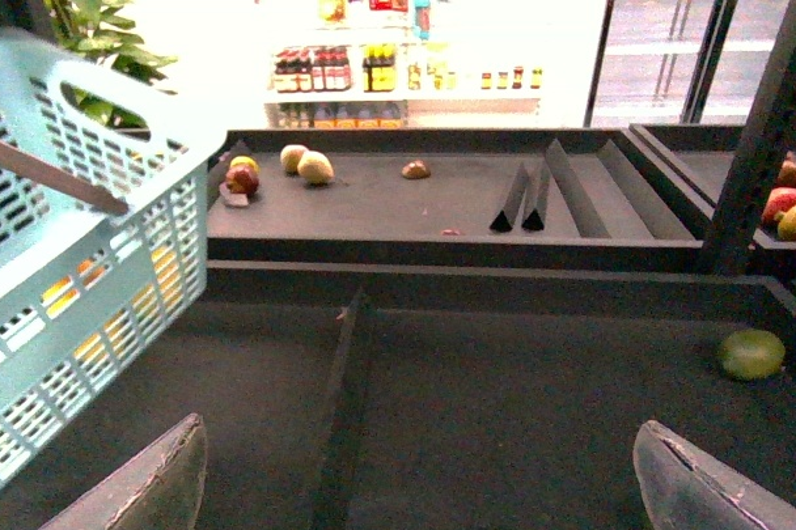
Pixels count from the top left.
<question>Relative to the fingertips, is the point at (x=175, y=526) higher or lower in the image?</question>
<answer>Lower.</answer>
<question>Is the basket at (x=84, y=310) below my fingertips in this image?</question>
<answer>No.</answer>
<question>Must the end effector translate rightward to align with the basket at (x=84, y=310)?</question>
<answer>No.</answer>
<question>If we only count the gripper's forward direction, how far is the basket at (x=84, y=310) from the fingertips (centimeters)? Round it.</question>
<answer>Approximately 23 cm.</answer>
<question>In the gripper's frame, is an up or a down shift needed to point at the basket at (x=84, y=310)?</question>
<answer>Down.</answer>
